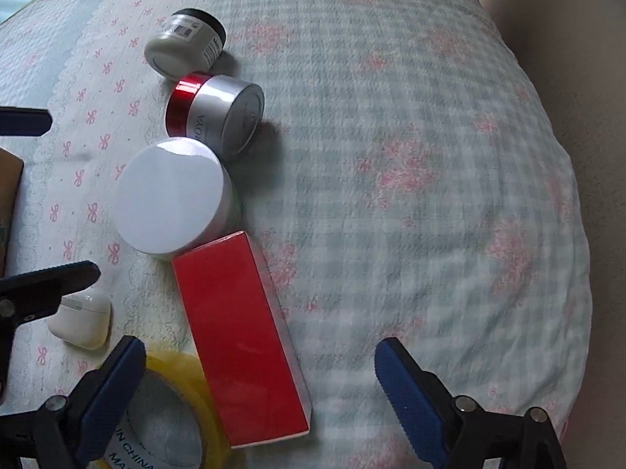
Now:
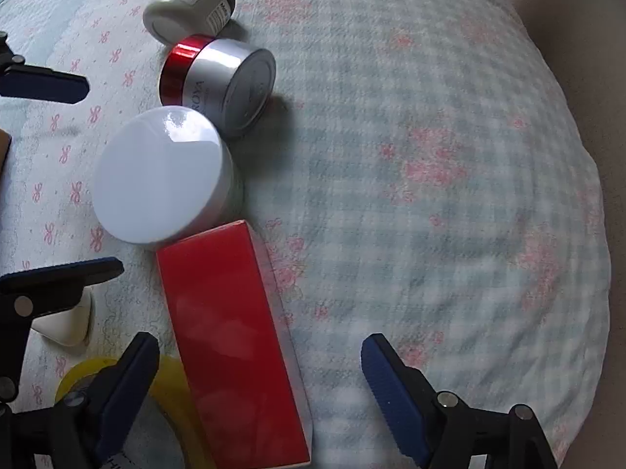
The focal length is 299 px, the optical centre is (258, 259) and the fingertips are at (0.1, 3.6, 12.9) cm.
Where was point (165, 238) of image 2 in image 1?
[177, 249]
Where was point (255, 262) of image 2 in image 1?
[255, 266]
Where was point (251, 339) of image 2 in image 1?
[253, 334]
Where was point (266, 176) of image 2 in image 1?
[260, 193]
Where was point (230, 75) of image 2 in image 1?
[227, 109]
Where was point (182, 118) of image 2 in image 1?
[187, 148]
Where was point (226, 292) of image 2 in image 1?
[231, 291]
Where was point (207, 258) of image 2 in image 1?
[214, 264]
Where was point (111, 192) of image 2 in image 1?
[130, 212]
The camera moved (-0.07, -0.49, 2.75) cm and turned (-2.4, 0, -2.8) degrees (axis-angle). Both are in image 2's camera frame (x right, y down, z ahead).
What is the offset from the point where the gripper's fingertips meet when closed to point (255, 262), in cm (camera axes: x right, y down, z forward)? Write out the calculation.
Match in image 1: (255, 266)
Lens distortion: small
Corrected for the turn = (255, 266) rotated by (2.4, 0, 2.8) degrees = (255, 253)
Disparity in y = 253 − 262 = -9 px, too small to triangulate
Depth by eye ≈ 11.3 cm
Right of the camera = (x − centre x) × depth / focal length = (255 − 258) × 11.3 / 299 = -0.1 cm
Down from the camera = (y − centre y) × depth / focal length = (262 − 259) × 11.3 / 299 = 0.1 cm
Offset = (right, down, depth) − fingertips = (-0.1, 0.1, 11.3) − (0.1, 3.6, 12.9) = (-0.2, -3.5, -1.6) cm
Between the fingers? no
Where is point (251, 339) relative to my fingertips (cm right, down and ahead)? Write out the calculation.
Match in image 1: (253, 334)
Lens distortion: too large to triangulate
Depth by eye ≈ 11.0 cm
Right of the camera = (x − centre x) × depth / focal length = (251 − 258) × 11.0 / 299 = -0.3 cm
Down from the camera = (y − centre y) × depth / focal length = (339 − 259) × 11.0 / 299 = 2.9 cm
Offset = (right, down, depth) − fingertips = (-0.3, 2.9, 11.0) − (0.1, 3.6, 12.9) = (-0.4, -0.7, -1.9) cm
Between the fingers? maybe
